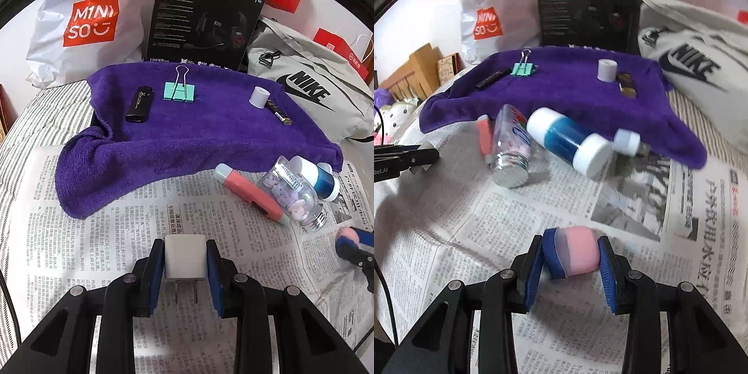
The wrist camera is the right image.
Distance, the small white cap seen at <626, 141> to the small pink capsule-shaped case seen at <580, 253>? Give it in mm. approximately 105 millimeters
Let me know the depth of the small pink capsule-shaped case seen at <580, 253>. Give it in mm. approximately 103 millimeters
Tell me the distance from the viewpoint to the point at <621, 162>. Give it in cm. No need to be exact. approximately 16 centimeters
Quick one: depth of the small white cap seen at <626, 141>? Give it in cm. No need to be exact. approximately 15 centimeters
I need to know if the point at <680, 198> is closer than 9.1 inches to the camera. yes
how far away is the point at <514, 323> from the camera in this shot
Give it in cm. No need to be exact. approximately 9 centimeters
